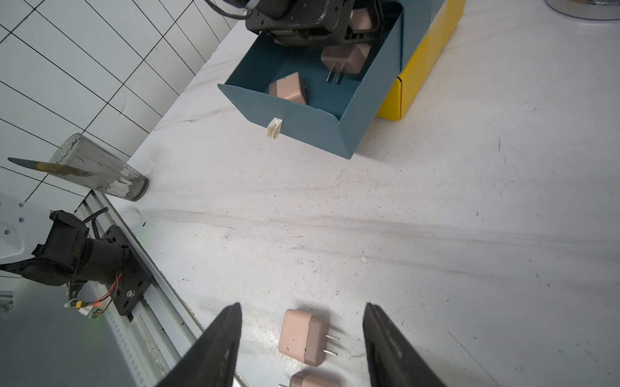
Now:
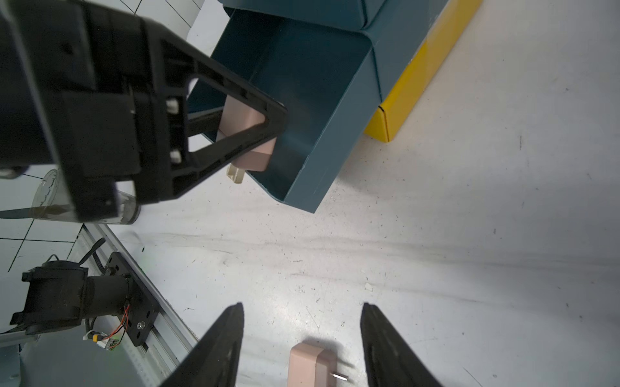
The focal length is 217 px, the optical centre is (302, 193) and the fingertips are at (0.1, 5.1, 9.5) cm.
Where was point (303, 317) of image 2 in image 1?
[299, 287]
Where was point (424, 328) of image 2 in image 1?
[413, 296]
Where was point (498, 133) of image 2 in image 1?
[481, 138]
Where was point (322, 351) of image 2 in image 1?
[315, 314]
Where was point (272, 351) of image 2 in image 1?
[265, 318]
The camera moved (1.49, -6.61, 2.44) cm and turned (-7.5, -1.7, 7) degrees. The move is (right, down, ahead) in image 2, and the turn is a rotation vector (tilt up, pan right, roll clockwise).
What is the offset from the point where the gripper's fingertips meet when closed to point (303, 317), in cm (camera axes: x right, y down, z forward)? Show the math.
Same point in image 1: (299, 287)
Lens distortion: small
Corrected for the turn = (299, 287) rotated by (7.5, 1.7, -7) degrees = (315, 254)
Shift in y = 254 − 317 = -63 px
Pixels from centre = 254 − 193 = 61 px
Depth = (focal length × move down − pixels from centre × move ahead) ÷ shift = (217 × (-6.61) − 61 × 2.44) ÷ (-63) = (-1434.37 − 148.84) ÷ (-63) = -1583.21 ÷ (-63) = 25.1 cm
Right of the camera ≈ 0.1 cm
Down from the camera ≈ 13.4 cm
Offset = (right, down, depth) − fingertips = (0.1, 13.4, 25.1) − (0.1, 5.1, 9.5) = (0.0, 8.3, 15.6) cm
Is that point where the fingertips would close? no
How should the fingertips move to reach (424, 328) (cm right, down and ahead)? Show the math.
Same point in image 1: (413, 296)
Lens distortion: small
Corrected for the turn = (413, 296) rotated by (7.5, 1.7, -7) degrees = (425, 251)
Shift in y = 251 − 328 = -77 px
Pixels from centre = 251 − 193 = 58 px
Depth = (focal length × move down − pixels from centre × move ahead) ÷ shift = (217 × (-6.61) − 58 × 2.44) ÷ (-77) = (-1434.37 − 141.52) ÷ (-77) = -1575.89 ÷ (-77) = 20.5 cm
Right of the camera ≈ 11.7 cm
Down from the camera ≈ 12.0 cm
Offset = (right, down, depth) − fingertips = (11.7, 12.0, 20.5) − (0.1, 5.1, 9.5) = (11.6, 6.9, 11.0) cm
Is that point where the fingertips would close? no
